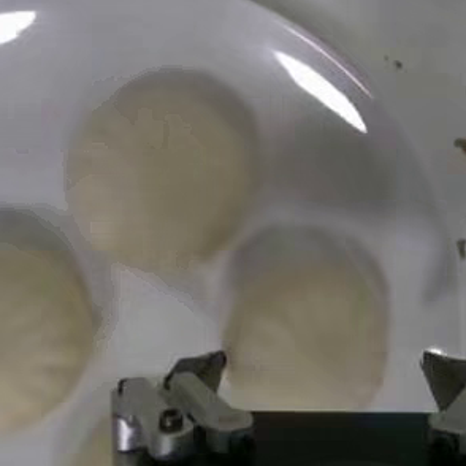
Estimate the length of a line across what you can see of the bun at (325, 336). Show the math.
True size ≈ 8.1 cm
Edges: (224, 336), (385, 336)
Size in the image = 385 - 224 = 161 px
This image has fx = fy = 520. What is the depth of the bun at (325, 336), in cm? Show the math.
Distance = focal length * true size / size in the image = 520 * 8.1 / 161 = 26.2 cm
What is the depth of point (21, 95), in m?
0.23
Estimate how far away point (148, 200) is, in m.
0.24
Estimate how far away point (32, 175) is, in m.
0.23
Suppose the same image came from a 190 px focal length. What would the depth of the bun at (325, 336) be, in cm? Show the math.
Distance = focal length * true size / size in the image = 190 * 8.1 / 161 = 9.6 cm
